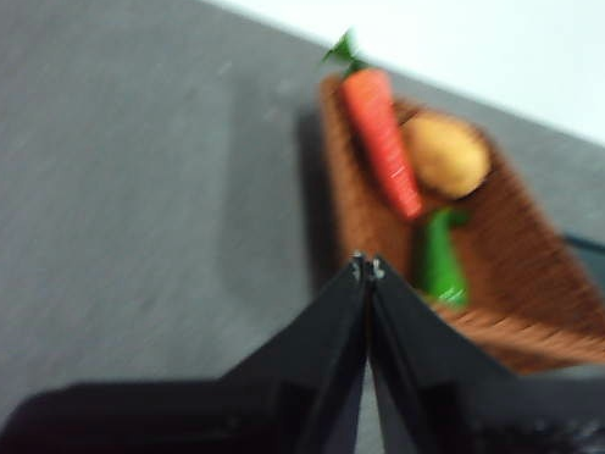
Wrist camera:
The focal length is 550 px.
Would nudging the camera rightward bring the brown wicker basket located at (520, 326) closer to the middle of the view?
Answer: Yes.
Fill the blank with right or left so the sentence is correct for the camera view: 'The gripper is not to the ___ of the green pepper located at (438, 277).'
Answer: Right.
